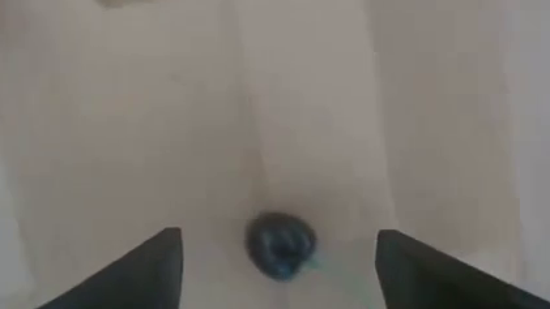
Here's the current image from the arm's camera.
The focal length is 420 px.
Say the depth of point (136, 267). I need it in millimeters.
75 mm
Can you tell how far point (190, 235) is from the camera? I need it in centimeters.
16 cm
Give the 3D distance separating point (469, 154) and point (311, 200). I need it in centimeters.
7 cm
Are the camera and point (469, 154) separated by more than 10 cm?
yes
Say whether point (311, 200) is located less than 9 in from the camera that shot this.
yes
